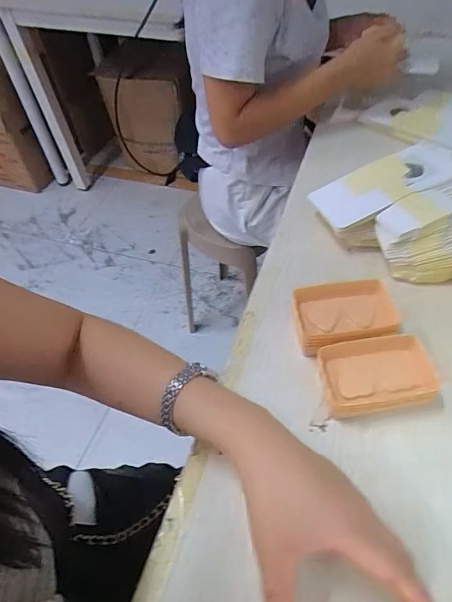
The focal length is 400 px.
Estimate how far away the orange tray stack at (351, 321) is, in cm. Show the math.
Edge pixels: (295, 325), (391, 298)
Physical size ≈ 10.5 cm
Apparent size = √((391 - 295)² + (325 - 298)²) = 100 px
Depth = focal length · physical size / apparent size = 400 · 10.5 / 100 = 42.0 cm
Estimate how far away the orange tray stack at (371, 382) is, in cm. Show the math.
Edge pixels: (321, 386), (432, 364)
Physical size ≈ 10.7 cm
Apparent size = √((432 - 321)² + (386 - 364)²) = 113 px
Depth = focal length · physical size / apparent size = 400 · 10.7 / 113 = 37.9 cm
